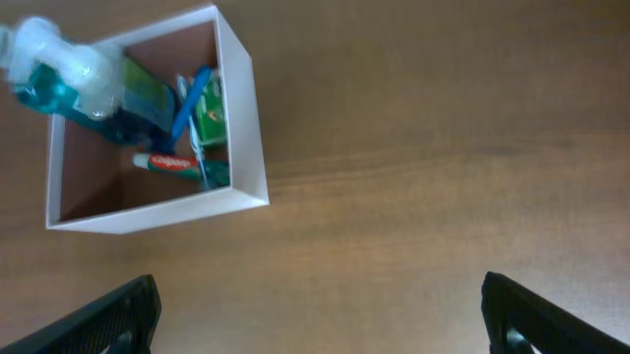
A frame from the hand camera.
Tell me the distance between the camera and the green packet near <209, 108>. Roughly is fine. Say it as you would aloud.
Thirty-six centimetres

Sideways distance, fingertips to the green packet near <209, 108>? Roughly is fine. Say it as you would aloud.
Left: twelve centimetres

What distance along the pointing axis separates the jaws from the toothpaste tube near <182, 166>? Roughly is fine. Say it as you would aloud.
Twenty-six centimetres

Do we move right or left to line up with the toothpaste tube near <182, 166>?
Left

